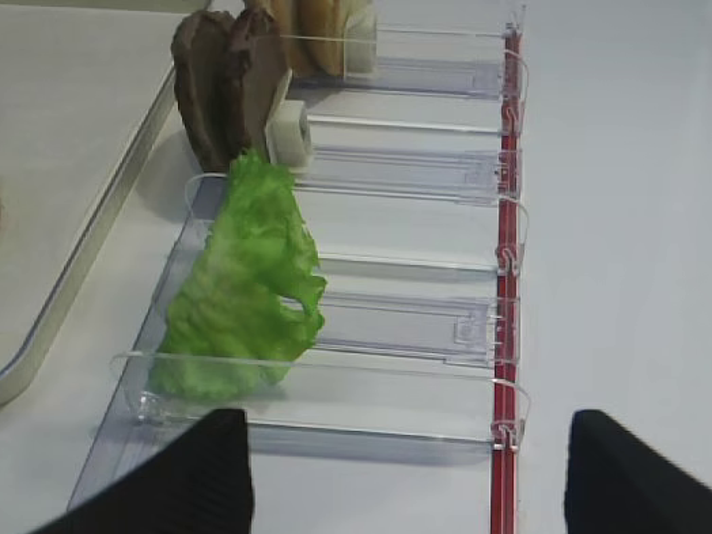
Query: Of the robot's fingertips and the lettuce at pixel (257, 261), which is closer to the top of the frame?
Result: The lettuce at pixel (257, 261) is nearer the top of the frame than the robot's fingertips.
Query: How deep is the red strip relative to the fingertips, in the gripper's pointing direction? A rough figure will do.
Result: I'd say 5 in.
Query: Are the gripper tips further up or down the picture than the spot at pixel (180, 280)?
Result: The gripper tips are further down in the picture.
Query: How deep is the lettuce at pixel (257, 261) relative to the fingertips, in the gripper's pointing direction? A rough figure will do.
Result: I'd say 6 in.
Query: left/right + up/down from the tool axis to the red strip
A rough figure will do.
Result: Just 2 in right and 5 in down.
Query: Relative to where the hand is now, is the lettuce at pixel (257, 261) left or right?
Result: It's left for the lettuce at pixel (257, 261).
